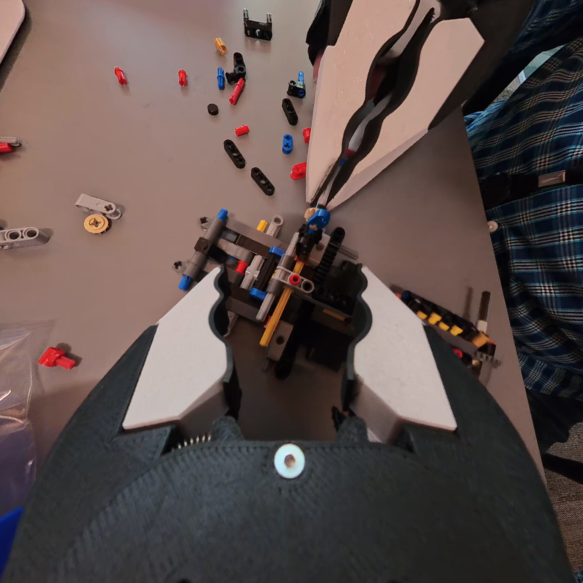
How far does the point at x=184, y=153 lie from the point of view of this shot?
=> Relative to the camera, the point at x=184, y=153 sits at a depth of 0.177m.
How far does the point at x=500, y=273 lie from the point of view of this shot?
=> Relative to the camera, the point at x=500, y=273 sits at a depth of 0.219m.
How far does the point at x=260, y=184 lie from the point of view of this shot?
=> Relative to the camera, the point at x=260, y=184 sits at a depth of 0.179m.
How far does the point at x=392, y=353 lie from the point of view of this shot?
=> Relative to the camera, the point at x=392, y=353 sits at a depth of 0.078m.
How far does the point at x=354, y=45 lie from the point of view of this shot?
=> Relative to the camera, the point at x=354, y=45 sits at a depth of 0.106m.
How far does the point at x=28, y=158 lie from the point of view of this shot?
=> Relative to the camera, the point at x=28, y=158 sits at a depth of 0.154m.
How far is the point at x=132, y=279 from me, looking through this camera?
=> In camera coordinates, the point at x=132, y=279 has a depth of 0.150m.
